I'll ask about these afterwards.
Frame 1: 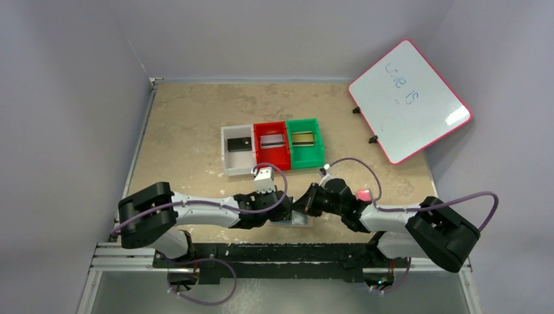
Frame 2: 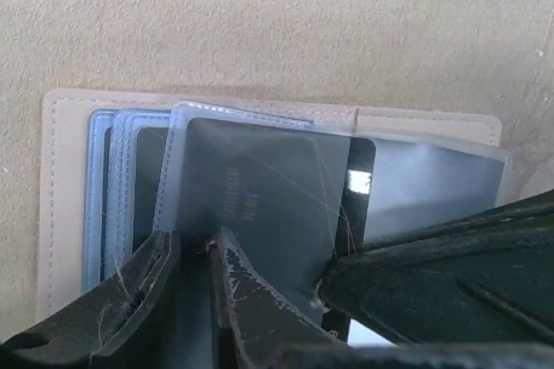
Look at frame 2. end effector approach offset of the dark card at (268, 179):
0.022 m
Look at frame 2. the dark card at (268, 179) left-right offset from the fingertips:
Right: 0.023 m
